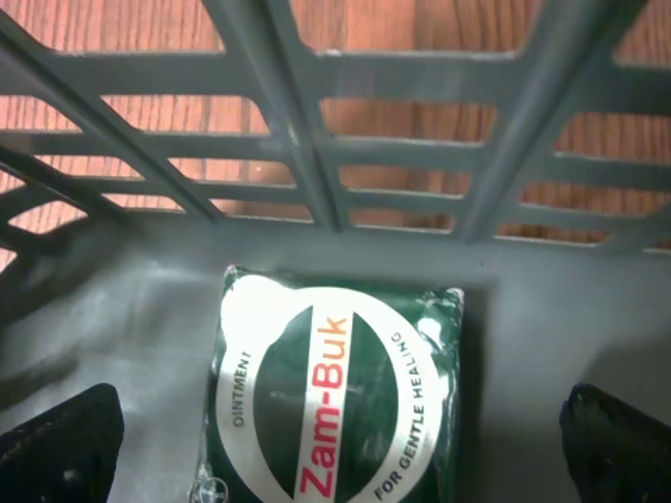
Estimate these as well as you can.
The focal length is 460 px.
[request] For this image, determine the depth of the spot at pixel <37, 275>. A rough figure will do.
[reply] ~14 centimetres
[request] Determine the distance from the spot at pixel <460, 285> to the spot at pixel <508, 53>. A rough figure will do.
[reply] ~8 centimetres
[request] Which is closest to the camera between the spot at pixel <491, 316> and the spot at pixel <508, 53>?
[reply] the spot at pixel <508, 53>
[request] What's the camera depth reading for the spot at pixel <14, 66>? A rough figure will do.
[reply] ~6 centimetres
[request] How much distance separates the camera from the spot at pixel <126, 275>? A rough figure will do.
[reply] ~14 centimetres
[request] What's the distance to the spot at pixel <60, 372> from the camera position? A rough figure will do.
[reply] ~14 centimetres
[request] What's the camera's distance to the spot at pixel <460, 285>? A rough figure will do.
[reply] ~13 centimetres
